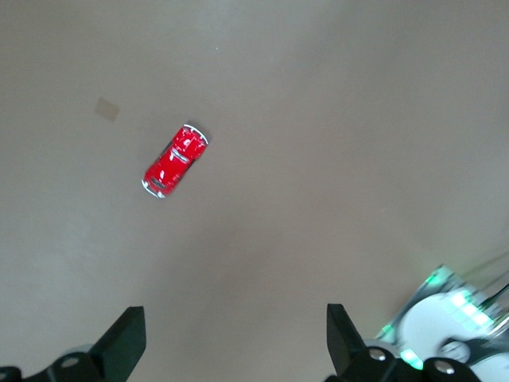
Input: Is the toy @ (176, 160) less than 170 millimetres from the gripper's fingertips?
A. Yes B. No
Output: B
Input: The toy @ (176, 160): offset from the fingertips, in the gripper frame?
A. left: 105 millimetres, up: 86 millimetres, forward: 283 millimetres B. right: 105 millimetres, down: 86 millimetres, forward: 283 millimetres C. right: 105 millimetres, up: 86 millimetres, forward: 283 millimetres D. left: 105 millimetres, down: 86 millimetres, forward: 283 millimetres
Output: A
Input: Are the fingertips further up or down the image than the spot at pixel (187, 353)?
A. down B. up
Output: B
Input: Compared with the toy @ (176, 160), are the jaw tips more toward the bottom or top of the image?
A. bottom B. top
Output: A
